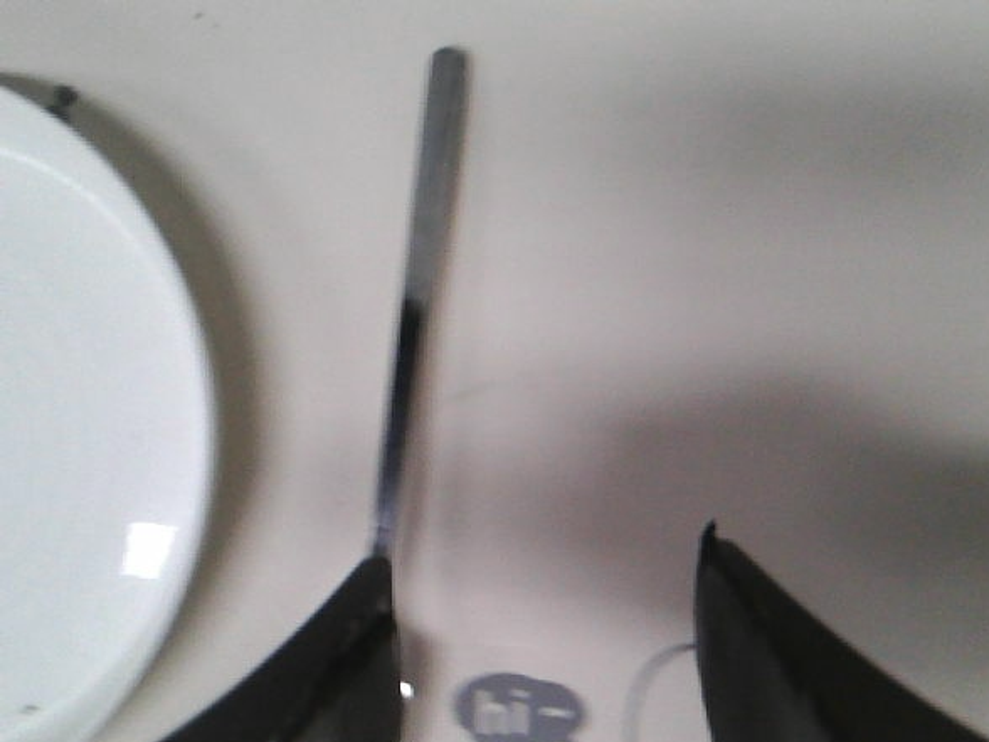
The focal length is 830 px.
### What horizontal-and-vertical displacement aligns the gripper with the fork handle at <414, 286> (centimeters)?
Jog 3.1cm left and 2.4cm up.

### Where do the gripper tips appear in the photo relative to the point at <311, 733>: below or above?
In the photo, the gripper tips are above the point at <311, 733>.

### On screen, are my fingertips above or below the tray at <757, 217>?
The fingertips appear below the tray at <757, 217> in the photo.

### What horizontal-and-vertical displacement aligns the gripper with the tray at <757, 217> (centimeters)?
Jog 4.7cm right and 4.0cm up.

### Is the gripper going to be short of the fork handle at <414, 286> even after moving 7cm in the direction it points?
yes

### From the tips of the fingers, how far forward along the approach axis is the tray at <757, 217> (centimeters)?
9.1cm more.

